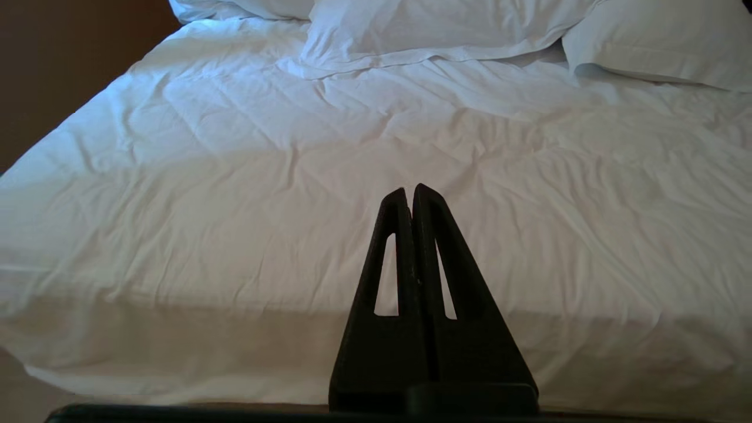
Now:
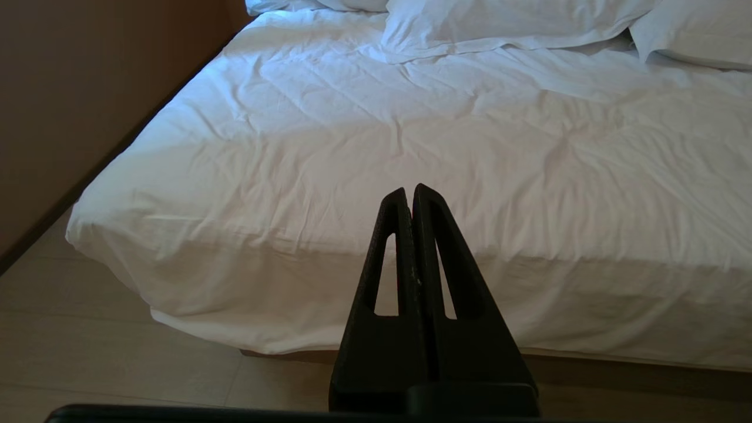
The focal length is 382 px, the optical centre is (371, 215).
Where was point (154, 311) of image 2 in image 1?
[26, 366]
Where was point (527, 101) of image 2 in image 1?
[443, 121]
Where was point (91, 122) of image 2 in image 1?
[21, 137]
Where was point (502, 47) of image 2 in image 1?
[429, 59]
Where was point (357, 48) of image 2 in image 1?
[277, 62]
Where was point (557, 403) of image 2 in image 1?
out of view
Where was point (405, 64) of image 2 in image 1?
[323, 80]
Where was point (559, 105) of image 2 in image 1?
[476, 125]
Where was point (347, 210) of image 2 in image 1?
[212, 257]
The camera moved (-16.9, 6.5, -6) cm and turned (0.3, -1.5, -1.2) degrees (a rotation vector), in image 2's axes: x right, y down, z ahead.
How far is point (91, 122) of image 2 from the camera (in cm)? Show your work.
In image 1: (21, 137)
Lens distortion: small
With the camera's turn undone = (21, 137) rotated by (-0.3, 1.5, 1.2) degrees = (41, 134)
Shift in x = 41 − 91 = -50 px
Pixels from centre = 41 − 371 = -330 px
Depth = (focal length × move right − pixels from centre × move ahead) / shift = (382 × (-16.9) − (-330) × (-6)) / (-50) = (-6455.8 − 1980) / (-50) = -8435.8 / (-50) = 168.7 cm
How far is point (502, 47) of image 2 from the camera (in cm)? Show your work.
In image 1: (429, 59)
Lens distortion: small
With the camera's turn undone = (429, 59) rotated by (-0.3, 1.5, 1.2) degrees = (442, 62)
Shift in x = 442 − 502 = -60 px
Pixels from centre = 442 − 371 = 71 px
Depth = (focal length × move right − pixels from centre × move ahead) / shift = (382 × (-16.9) − 71 × (-6)) / (-60) = (-6455.8 − (-426)) / (-60) = -6029.8 / (-60) = 100.5 cm
